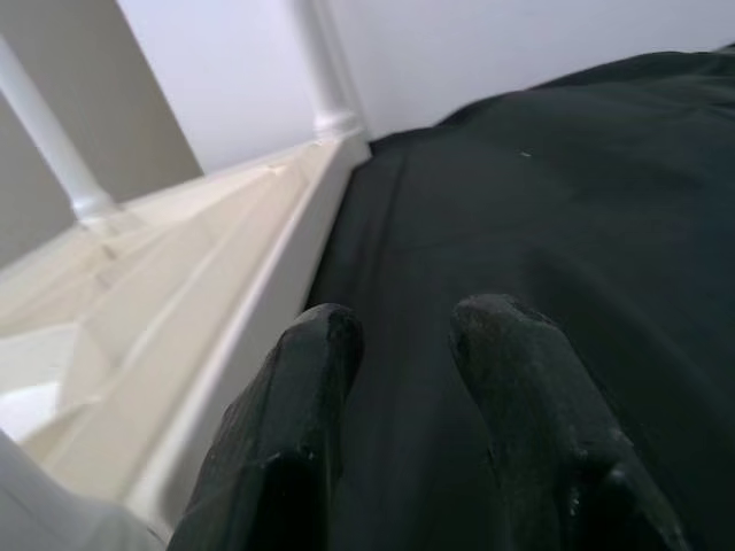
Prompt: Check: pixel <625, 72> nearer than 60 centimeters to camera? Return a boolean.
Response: True

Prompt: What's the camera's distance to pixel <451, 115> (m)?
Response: Looks like 0.514 meters.

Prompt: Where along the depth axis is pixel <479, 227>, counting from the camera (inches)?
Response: 11.2 inches.

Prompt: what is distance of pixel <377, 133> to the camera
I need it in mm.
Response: 535 millimeters from the camera.

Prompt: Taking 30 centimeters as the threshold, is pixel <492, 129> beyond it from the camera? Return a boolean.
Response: True

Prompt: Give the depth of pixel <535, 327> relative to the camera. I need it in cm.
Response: Somewhere near 7.6 centimeters.

